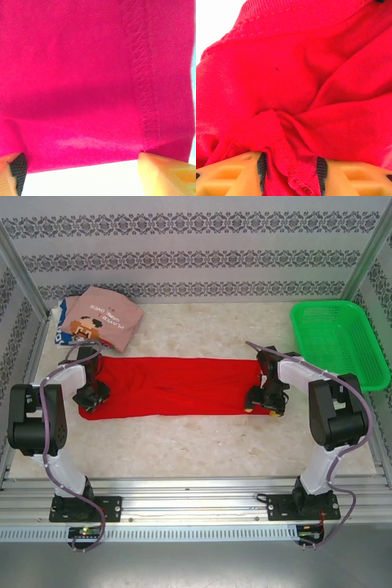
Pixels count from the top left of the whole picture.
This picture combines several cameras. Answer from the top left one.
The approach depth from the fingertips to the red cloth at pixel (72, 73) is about 1 centimeter.
